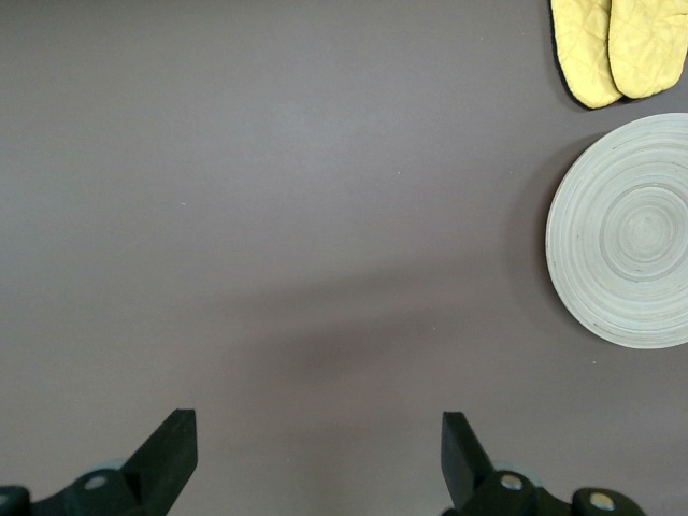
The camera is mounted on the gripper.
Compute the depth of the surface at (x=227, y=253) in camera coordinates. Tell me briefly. 54.3 centimeters from the camera.
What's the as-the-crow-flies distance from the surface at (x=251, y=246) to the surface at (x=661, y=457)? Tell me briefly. Looks like 66.3 centimeters.
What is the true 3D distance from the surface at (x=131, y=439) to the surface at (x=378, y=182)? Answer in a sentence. It's about 49.3 centimeters.
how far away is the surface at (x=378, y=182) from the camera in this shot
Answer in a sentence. It's about 53.4 centimeters away.
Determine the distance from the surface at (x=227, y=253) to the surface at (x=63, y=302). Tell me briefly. Around 23.0 centimeters, point to point.
